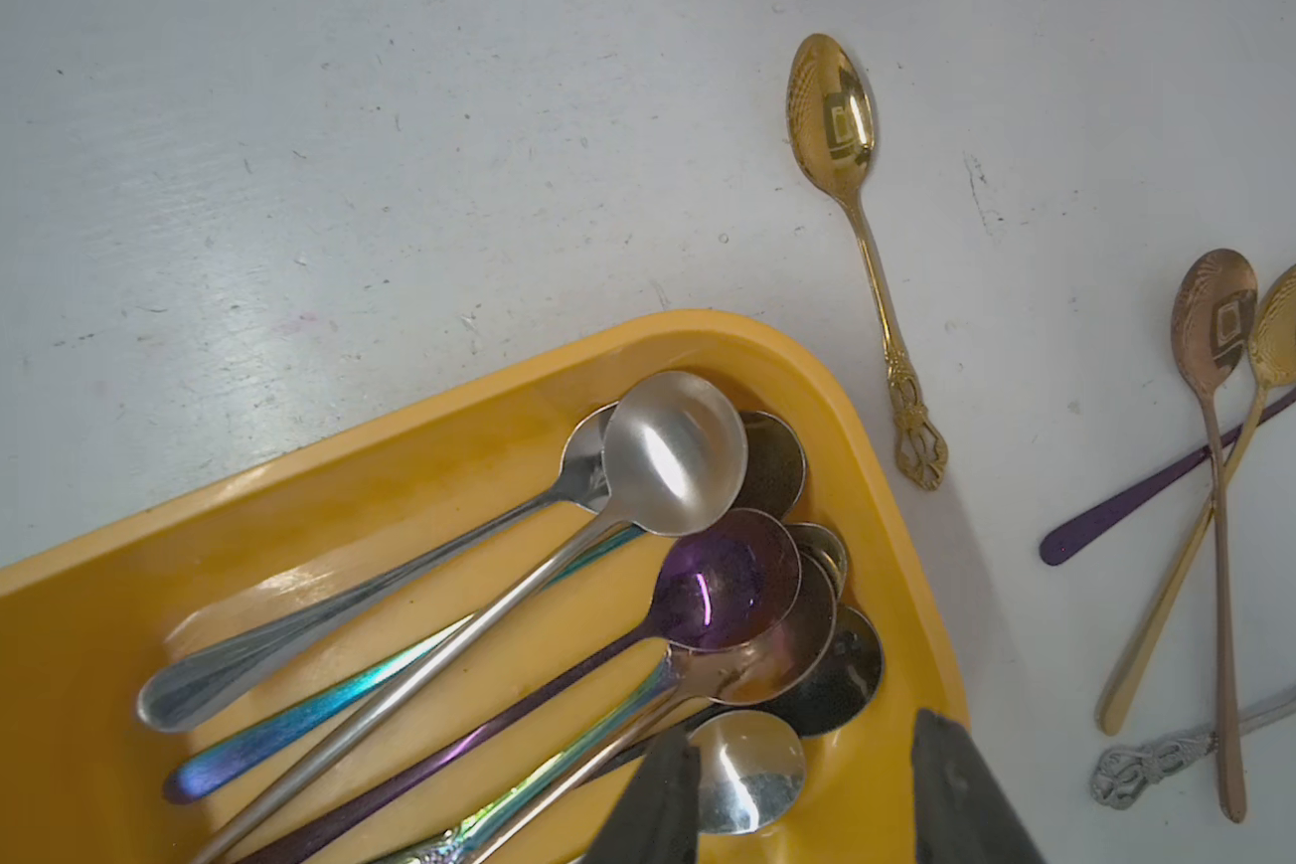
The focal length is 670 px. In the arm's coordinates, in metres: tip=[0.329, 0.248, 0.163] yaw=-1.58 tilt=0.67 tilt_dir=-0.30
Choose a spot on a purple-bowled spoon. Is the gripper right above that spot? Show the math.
Purple-bowled spoon: at (718, 581)
Spot straight below the gripper: (682, 609)
Error right in the picture ≈ 0.010 m
Error up in the picture ≈ 0.008 m
Picture right, in the arm's axes = (cos(yaw), sin(yaw)) = (cos(-1.58), sin(-1.58)) = (-0.009, -1.000)
Picture up, in the arm's axes = (-sin(yaw), cos(yaw)) = (1.000, -0.009)
Move = error right × picture right + error up × picture up = 0.010 × (-0.009, -1.000) + 0.008 × (1.000, -0.009) = (0.008, -0.010) m
New position = tip + move = (0.329, 0.248) + (0.008, -0.010) = (0.337, 0.238) m
Distance to move = √(0.008² + (-0.010)²) = 0.013 m
Lined up (within 0.02 m)? 0.013 < 0.02, so yes
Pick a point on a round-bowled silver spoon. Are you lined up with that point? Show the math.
Round-bowled silver spoon: at (674, 452)
Spot straight below the gripper: (682, 609)
Error right in the picture ≈ -0.005 m
Error up in the picture ≈ 0.044 m
Picture right, in the arm's axes = (cos(yaw), sin(yaw)) = (cos(-1.58), sin(-1.58)) = (-0.009, -1.000)
Picture up, in the arm's axes = (-sin(yaw), cos(yaw)) = (1.000, -0.009)
Move = error right × picture right + error up × picture up = -0.005 × (-0.009, -1.000) + 0.044 × (1.000, -0.009) = (0.044, 0.005) m
New position = tip + move = (0.329, 0.248) + (0.044, 0.005) = (0.373, 0.253) m
Distance to move = √(0.044² + 0.005²) = 0.044 m
Lined up (within 0.02 m)? 0.044 ≥ 0.02, so no
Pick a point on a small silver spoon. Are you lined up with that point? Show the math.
Small silver spoon: at (748, 768)
Spot straight below the gripper: (682, 609)
Error right in the picture ≈ 0.023 m
Error up in the picture ≈ -0.048 m
Picture right, in the arm's axes = (cos(yaw), sin(yaw)) = (cos(-1.58), sin(-1.58)) = (-0.009, -1.000)
Picture up, in the arm's axes = (-sin(yaw), cos(yaw)) = (1.000, -0.009)
Move = error right × picture right + error up × picture up = 0.023 × (-0.009, -1.000) + (-0.048) × (1.000, -0.009) = (-0.048, -0.023) m
New position = tip + move = (0.329, 0.248) + (-0.048, -0.023) = (0.281, 0.225) m
Distance to move = √((-0.048)² + (-0.023)²) = 0.053 m
Lined up (within 0.02 m)? 0.053 ≥ 0.02, so no
